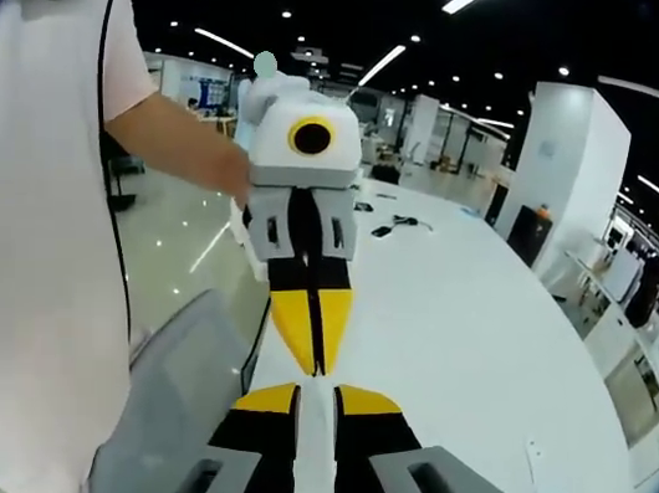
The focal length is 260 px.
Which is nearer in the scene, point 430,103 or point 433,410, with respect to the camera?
point 433,410

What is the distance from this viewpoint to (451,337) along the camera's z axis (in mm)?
586

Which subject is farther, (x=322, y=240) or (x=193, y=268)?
(x=193, y=268)

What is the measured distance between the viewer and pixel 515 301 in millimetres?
796

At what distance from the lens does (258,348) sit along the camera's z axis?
1.555 feet

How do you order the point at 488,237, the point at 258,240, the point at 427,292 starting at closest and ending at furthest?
the point at 258,240 < the point at 427,292 < the point at 488,237

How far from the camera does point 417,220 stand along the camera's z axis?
1204 millimetres

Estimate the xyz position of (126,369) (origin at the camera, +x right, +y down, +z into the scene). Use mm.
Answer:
(-208, 125, 187)

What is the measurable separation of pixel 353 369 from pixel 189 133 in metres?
0.480

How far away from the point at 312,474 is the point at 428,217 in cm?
127.3

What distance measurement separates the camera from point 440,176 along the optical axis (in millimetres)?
5867

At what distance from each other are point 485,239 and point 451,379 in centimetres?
106.0

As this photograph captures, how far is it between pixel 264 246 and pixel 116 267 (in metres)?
0.149

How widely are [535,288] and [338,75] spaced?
6.700 metres

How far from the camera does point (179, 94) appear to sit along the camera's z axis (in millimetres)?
4713

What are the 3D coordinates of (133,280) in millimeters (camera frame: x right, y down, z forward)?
(-1552, 250, 1651)

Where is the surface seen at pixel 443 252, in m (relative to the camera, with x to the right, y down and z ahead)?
(0.459, 0.021, 0.989)

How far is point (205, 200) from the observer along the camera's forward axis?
3.090 m

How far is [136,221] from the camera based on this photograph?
92.51 inches

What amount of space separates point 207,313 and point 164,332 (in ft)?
0.264

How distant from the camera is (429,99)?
548.7 centimetres

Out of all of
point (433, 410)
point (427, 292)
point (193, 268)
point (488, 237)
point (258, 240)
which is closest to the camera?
point (258, 240)
